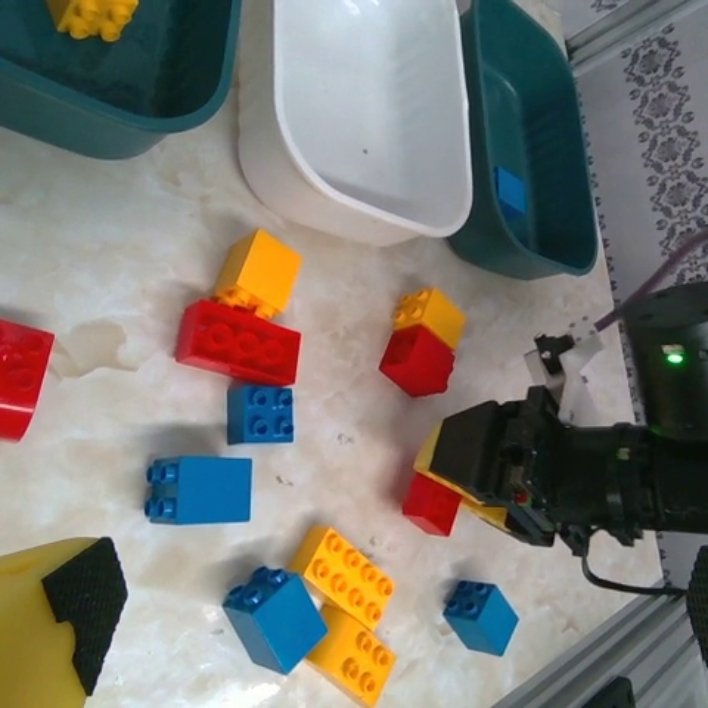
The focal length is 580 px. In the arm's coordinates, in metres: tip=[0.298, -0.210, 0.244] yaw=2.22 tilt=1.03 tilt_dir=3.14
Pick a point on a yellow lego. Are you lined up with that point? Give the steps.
Yellow lego: pixel (332, 567)
Going straight down, the gripper lands at: (24, 543)
Gap right in the image ≈ 0.153 m
Gap up in the image ≈ -0.012 m
Image right, in the arm's axes = (cos(yaw), sin(yaw)) = (cos(2.22), sin(2.22)) = (-0.605, 0.797)
Image up, in the arm's axes = (-sin(yaw), cos(yaw)) = (-0.797, -0.605)
Move = gap right * image right + gap up * image up = 0.153 * (-0.605, 0.797) + (-0.012) * (-0.797, -0.605) = (-0.083, 0.129) m
Target = tip + move = (0.298, -0.210) + (-0.083, 0.129) = (0.215, -0.081) m
Length of the move = sqrt((-0.083)^2 + 0.129^2) = 0.153 m
Lined up (within 0.02 m)? 0.153 >= 0.02, so no
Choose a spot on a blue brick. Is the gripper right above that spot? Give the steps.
Blue brick: pixel (270, 611)
Going straight down, the gripper lands at: (24, 543)
Gap right in the image ≈ 0.106 m
Gap up in the image ≈ -0.032 m
Image right, in the arm's axes = (cos(yaw), sin(yaw)) = (cos(2.22), sin(2.22)) = (-0.605, 0.797)
Image up, in the arm's axes = (-sin(yaw), cos(yaw)) = (-0.797, -0.605)
Move = gap right * image right + gap up * image up = 0.106 * (-0.605, 0.797) + (-0.032) * (-0.797, -0.605) = (-0.039, 0.104) m
Target = tip + move = (0.298, -0.210) + (-0.039, 0.104) = (0.259, -0.106) m
Length of the move = sqrt((-0.039)^2 + 0.104^2) = 0.111 m
Lined up (within 0.02 m)? 0.111 >= 0.02, so no
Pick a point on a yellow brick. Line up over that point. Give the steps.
Yellow brick: pixel (428, 309)
Going straight down, the gripper lands at: (24, 543)
Gap right in the image ≈ 0.214 m
Gap up in the image ≈ 0.160 m
Image right, in the arm's axes = (cos(yaw), sin(yaw)) = (cos(2.22), sin(2.22)) = (-0.605, 0.797)
Image up, in the arm's axes = (-sin(yaw), cos(yaw)) = (-0.797, -0.605)
Move = gap right * image right + gap up * image up = 0.214 * (-0.605, 0.797) + 0.160 * (-0.797, -0.605) = (-0.257, 0.074) m
Target = tip + move = (0.298, -0.210) + (-0.257, 0.074) = (0.041, -0.136) m
Length of the move = sqrt((-0.257)^2 + 0.074^2) = 0.267 m
Lined up to begin with (within 0.02 m)? 0.267 >= 0.02, so no
